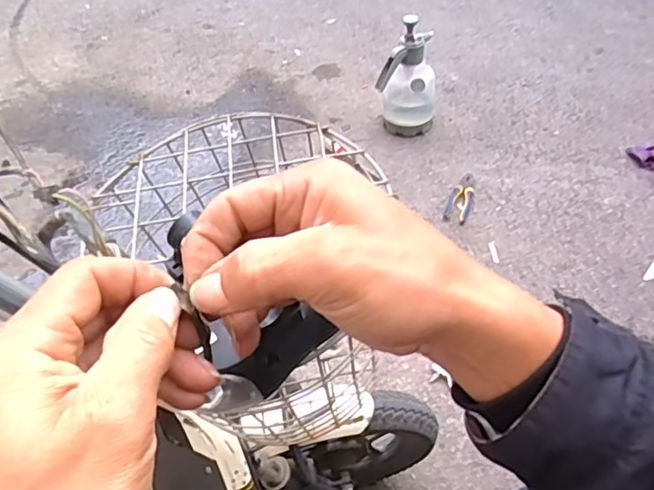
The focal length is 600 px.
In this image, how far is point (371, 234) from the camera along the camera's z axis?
0.239 metres

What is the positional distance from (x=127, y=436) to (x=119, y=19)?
234.3cm

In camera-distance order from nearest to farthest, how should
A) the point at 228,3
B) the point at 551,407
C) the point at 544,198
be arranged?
the point at 551,407 < the point at 544,198 < the point at 228,3

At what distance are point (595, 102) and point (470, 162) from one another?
0.475 m

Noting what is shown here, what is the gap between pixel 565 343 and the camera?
25.7 centimetres

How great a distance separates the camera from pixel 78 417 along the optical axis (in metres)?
0.192

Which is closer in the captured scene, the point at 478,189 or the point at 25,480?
the point at 25,480

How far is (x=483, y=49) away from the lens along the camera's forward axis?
199.1 centimetres

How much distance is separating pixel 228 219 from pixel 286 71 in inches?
71.35

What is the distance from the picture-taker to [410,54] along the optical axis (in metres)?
1.572

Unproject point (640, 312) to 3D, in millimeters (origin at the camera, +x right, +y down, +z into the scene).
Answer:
(688, 148, 1309)

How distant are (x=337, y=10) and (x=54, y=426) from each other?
2225 mm

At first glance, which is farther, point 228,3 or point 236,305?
point 228,3

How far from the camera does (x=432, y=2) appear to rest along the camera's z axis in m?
2.237

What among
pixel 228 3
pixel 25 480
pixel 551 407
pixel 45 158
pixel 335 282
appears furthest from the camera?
pixel 228 3

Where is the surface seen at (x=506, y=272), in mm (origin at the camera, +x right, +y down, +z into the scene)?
(419, 64, 1389)

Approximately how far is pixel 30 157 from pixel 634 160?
5.567ft

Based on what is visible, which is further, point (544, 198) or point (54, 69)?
point (54, 69)

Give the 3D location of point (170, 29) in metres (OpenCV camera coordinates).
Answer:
(-0.571, -0.785, 2.171)

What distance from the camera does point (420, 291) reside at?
0.234 metres

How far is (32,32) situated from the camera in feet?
7.204

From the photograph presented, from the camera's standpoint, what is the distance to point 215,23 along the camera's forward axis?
221.4 centimetres

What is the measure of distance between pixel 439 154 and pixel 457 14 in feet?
2.549
